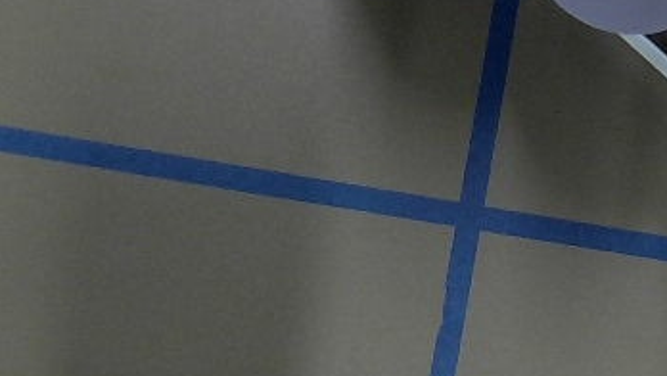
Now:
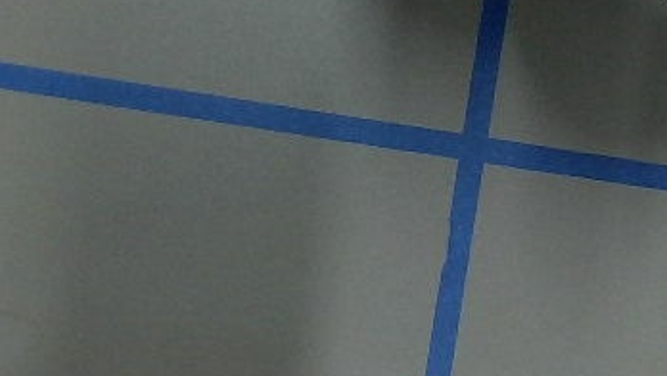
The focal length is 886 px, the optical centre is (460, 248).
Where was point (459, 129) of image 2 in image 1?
[456, 198]
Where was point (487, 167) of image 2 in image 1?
[483, 235]
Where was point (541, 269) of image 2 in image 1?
[534, 335]
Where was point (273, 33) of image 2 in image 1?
[275, 102]
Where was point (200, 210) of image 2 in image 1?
[200, 274]
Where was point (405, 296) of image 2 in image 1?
[401, 360]
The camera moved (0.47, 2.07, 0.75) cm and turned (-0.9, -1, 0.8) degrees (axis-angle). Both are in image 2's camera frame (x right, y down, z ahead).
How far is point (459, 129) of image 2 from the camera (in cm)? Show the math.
Same point in image 1: (456, 198)
Lens distortion: small
With the camera's turn undone = (456, 198) rotated by (0.9, 1, -0.8) degrees = (471, 184)
Shift in y = 184 − 129 = 55 px
Pixels from centre = 184 − 248 = -64 px
Depth = (focal length × move down − pixels from centre × move ahead) ÷ shift = (886 × 2.07 − (-64) × 0.75) ÷ 55 = (1834.02 − (-48)) ÷ 55 = 1882.02 ÷ 55 = 34.2 cm
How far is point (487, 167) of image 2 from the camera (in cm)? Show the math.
Same point in image 1: (483, 235)
Lens distortion: small
With the camera's turn undone = (483, 235) rotated by (0.9, 1, -0.8) degrees = (498, 221)
Shift in y = 221 − 167 = 54 px
Pixels from centre = 221 − 248 = -27 px
Depth = (focal length × move down − pixels from centre × move ahead) ÷ shift = (886 × 2.07 − (-27) × 0.75) ÷ 54 = (1834.02 − (-20.25)) ÷ 54 = 1854.27 ÷ 54 = 34.3 cm
